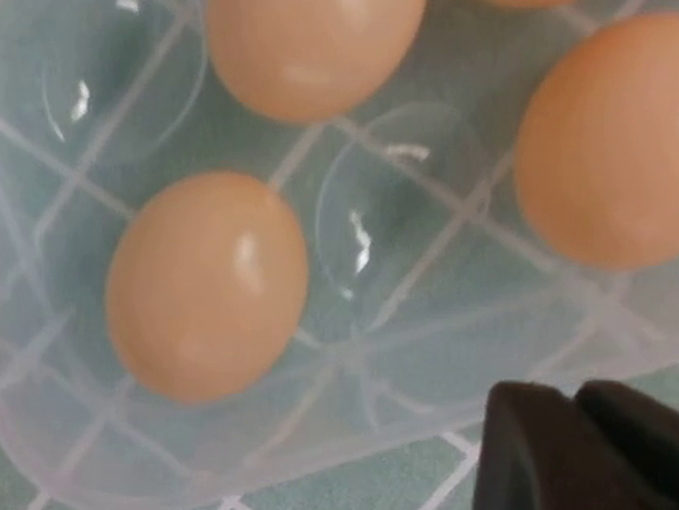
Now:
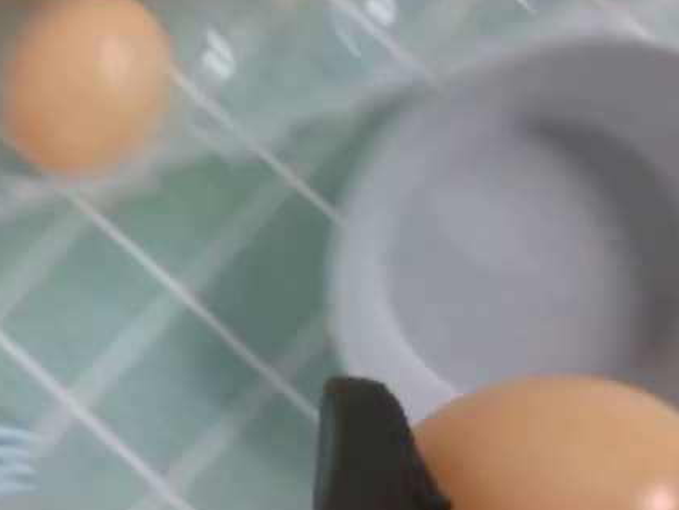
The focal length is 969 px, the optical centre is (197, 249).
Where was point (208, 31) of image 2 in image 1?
out of view
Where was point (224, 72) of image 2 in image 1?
out of view
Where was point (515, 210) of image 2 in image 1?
out of view
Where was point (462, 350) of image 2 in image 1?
out of view
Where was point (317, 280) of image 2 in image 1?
out of view
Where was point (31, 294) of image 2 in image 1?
hidden
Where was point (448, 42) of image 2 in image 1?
out of view
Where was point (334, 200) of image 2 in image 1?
out of view
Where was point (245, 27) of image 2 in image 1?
out of view
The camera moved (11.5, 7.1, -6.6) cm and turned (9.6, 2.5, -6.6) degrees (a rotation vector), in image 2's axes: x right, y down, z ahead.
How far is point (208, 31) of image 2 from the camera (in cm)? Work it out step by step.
In image 1: out of view, so can't triangulate
Depth by eye ≈ 28.7 cm
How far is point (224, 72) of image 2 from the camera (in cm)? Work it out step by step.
In image 1: out of view, so can't triangulate
Depth by eye ≈ 28.7 cm
